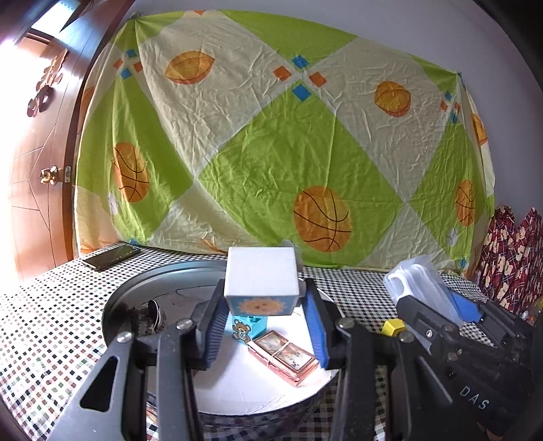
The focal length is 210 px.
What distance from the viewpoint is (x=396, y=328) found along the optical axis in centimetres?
23.3

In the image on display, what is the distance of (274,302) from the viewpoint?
10.5 cm

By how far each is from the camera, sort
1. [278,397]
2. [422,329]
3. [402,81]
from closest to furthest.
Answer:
[422,329], [278,397], [402,81]

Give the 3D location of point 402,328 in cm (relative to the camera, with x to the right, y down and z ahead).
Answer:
(20.2, 14.2, 23.3)

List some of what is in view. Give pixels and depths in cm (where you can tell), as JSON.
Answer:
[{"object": "wooden door", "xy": [37, 170]}, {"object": "blue bear brick", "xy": [243, 327], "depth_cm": 22.2}, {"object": "phone", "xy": [112, 256], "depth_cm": 39.9}, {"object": "pink framed case", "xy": [283, 356], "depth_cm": 19.1}, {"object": "round metal tray", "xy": [143, 285], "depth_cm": 24.6}]

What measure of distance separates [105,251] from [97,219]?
165 mm

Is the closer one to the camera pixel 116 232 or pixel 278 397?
pixel 278 397

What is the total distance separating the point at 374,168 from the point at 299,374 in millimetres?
477

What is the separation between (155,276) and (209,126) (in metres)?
0.35

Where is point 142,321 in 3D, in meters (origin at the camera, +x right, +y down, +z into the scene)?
(-0.141, 0.102, 0.191)

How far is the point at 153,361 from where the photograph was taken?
0.06 meters

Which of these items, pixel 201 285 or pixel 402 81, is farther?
pixel 402 81

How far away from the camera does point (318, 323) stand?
82mm

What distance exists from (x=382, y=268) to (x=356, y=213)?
193 mm

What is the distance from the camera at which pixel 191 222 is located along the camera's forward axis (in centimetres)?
50.1

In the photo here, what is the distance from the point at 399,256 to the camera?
0.51m

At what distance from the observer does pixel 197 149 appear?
1.467 ft

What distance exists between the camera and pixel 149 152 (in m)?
0.45
